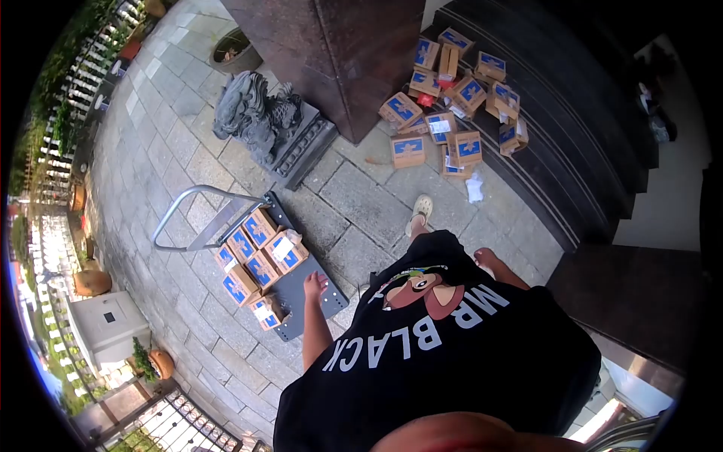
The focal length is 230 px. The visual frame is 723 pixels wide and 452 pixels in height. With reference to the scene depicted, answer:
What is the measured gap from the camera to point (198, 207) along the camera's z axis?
5.386 ft

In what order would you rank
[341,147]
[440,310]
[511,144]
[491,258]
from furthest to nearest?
1. [341,147]
2. [511,144]
3. [491,258]
4. [440,310]

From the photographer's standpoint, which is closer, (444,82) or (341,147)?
(444,82)

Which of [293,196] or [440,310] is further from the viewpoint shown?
[293,196]

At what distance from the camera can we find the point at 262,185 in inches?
62.26

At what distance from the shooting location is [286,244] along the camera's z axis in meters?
1.265

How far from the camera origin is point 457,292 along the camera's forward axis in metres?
0.286

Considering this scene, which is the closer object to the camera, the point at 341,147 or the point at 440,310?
the point at 440,310

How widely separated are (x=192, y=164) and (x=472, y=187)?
232.4 centimetres

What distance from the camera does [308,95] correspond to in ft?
3.740

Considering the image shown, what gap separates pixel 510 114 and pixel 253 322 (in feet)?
7.707

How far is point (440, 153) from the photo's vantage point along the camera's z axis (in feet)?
4.700

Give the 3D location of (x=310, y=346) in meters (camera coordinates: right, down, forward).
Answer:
(-0.139, 0.324, 0.533)

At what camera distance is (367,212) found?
60.14 inches

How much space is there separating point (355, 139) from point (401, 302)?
1.310m

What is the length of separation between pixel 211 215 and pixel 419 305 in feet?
6.328

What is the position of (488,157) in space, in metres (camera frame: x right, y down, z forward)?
(0.863, -0.448, 1.399)

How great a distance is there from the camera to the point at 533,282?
4.686ft

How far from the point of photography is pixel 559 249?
140.2 centimetres

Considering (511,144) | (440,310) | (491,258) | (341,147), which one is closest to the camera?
(440,310)

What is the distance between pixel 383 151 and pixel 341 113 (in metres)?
0.507

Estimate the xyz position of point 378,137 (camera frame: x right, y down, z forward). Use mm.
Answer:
(104, -583, 1534)

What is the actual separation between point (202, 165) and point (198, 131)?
37.6 cm
